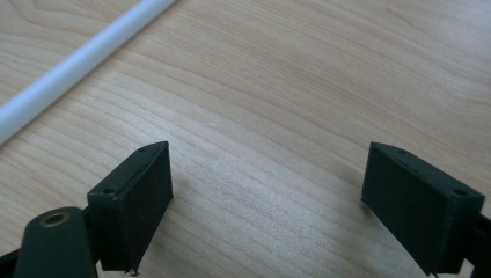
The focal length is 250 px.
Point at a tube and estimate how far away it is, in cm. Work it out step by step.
Position in the image: (74, 64)
Edge pixels: (71, 52), (88, 73)
Size in pixels = sqrt((88 - 71)^2 + (73 - 52)^2) = 27 px
True size ≈ 1.5 cm
Distance from the camera = focal length * true size / size in pixels = 250 * 1.5 / 27 = 13.9 cm
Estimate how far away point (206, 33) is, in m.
0.146
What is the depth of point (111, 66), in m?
0.135
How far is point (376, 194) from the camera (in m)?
0.083
